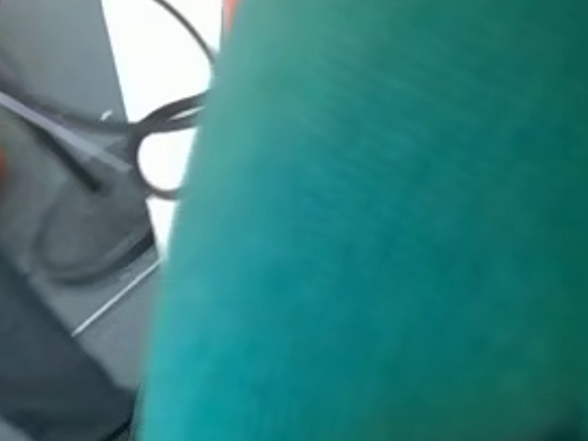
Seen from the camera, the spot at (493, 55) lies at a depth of 0.051 metres.
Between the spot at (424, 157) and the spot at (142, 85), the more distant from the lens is the spot at (142, 85).
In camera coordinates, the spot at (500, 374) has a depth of 0.056 metres.
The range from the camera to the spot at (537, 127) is 0.052 metres.
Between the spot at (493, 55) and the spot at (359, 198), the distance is 0.012 metres.
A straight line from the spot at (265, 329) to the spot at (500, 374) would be 0.015 metres long.
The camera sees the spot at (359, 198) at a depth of 0.053 metres.
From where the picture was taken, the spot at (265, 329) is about 0.055 metres away.
